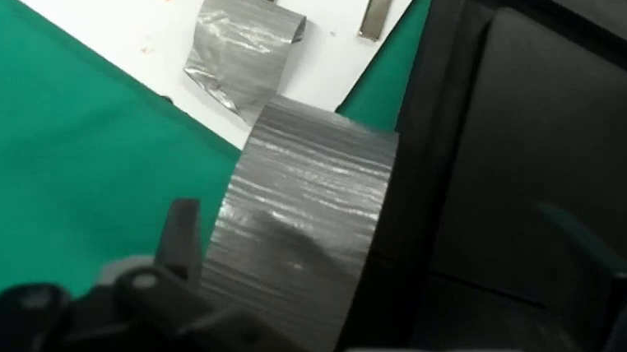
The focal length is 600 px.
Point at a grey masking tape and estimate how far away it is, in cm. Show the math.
Location: (311, 174)
Edges: (223, 199), (369, 248)
Size in the image = √((369 − 223)² + (248 − 199)²) = 154 px
Real size ≈ 4.9 cm
Depth = focal length × real size / size in the image = 600 × 4.9 / 154 = 19.1 cm
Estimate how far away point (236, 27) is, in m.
0.28
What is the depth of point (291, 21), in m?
0.28
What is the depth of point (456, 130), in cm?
26.7
